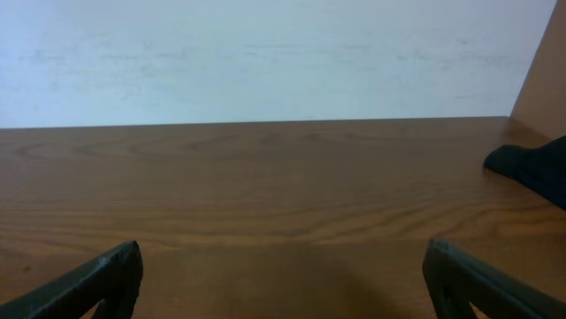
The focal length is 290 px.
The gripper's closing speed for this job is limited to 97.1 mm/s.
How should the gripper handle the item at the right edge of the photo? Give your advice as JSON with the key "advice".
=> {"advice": "It looks soft, so pinch a raised fold or edge, lift slowly, and avoid scraping the surface underneath."}
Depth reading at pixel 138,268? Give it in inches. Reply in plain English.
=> By my estimate, pixel 138,268 is 3.7 inches from the camera.
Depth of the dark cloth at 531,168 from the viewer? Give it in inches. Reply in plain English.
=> The camera sees the dark cloth at 531,168 at a depth of 16.2 inches.
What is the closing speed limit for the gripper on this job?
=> The gripper's closing speed is limited to 97.1 mm/s.
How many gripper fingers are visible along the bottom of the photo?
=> Two gripper fingers
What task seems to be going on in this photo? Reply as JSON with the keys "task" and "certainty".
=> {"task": "possibly picking up or moving a black cloth-like item on a table", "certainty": "low"}
